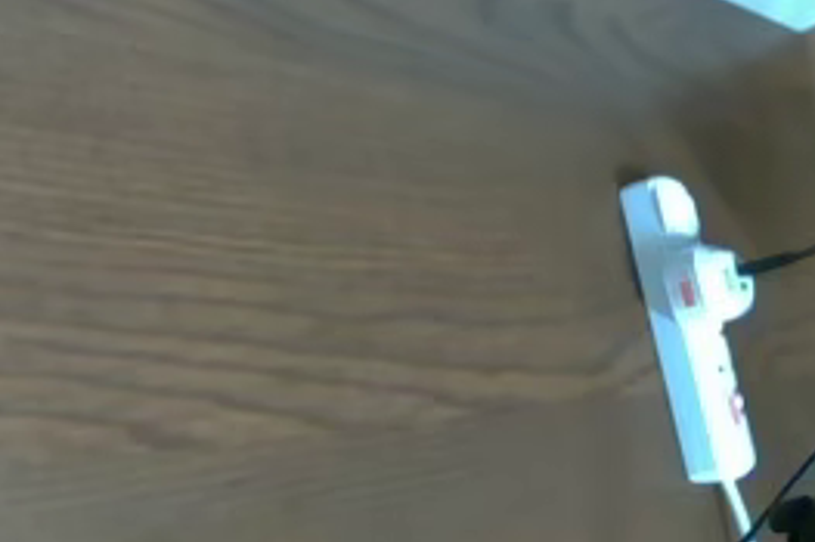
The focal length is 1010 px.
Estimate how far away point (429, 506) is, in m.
0.499
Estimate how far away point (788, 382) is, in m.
0.812
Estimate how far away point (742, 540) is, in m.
0.686
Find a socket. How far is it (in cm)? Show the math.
Location: (692, 336)
Opposite edges: (667, 177), (745, 476)
Span in pixels = sqrt((745 - 667)^2 + (476 - 177)^2) = 309 px
Actual span: about 20.8 cm
Depth = focal length * actual span / span in pixels = 1010 * 20.8 / 309 = 68.0 cm
